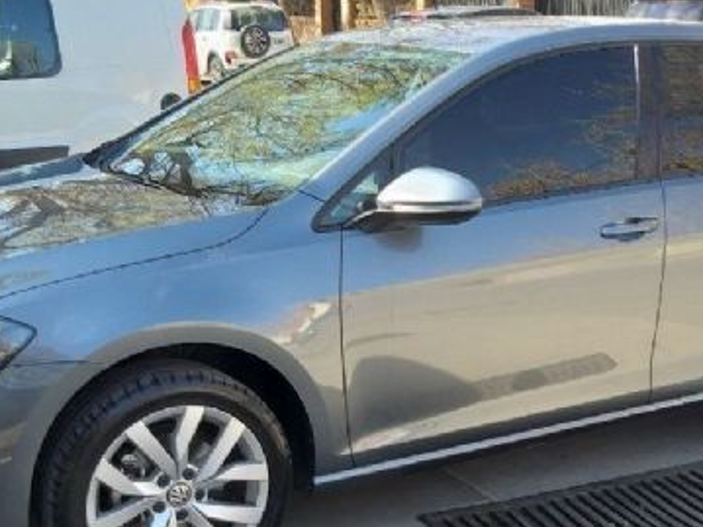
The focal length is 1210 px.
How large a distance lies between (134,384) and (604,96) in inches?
73.8

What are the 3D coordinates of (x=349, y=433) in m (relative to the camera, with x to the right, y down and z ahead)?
(-0.01, 0.51, 3.62)

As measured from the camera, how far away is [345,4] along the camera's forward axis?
103ft

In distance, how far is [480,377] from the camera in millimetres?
3788

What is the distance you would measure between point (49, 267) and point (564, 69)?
1.83 meters

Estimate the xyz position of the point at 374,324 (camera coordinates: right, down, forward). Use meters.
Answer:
(0.07, 0.18, 3.58)

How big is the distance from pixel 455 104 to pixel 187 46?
17.1 ft

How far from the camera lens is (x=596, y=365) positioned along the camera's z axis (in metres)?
4.02

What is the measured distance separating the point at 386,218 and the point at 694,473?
1.75 m

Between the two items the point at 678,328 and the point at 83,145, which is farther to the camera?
the point at 83,145

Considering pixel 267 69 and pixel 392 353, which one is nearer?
pixel 392 353

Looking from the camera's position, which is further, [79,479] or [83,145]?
[83,145]

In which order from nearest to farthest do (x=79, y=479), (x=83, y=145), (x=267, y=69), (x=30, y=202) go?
1. (x=79, y=479)
2. (x=30, y=202)
3. (x=267, y=69)
4. (x=83, y=145)

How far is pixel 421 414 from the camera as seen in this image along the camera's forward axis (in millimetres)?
3724

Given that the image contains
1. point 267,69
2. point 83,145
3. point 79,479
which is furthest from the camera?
point 83,145

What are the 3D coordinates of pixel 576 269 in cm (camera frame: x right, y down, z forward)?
(73, 2, 390)

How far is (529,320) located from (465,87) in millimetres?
765

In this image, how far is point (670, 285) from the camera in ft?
13.5

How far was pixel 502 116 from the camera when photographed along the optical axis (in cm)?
389

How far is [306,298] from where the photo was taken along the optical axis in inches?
136

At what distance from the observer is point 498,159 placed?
12.7 feet

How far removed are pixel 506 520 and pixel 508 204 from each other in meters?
1.07

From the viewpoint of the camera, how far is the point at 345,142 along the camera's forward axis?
147 inches
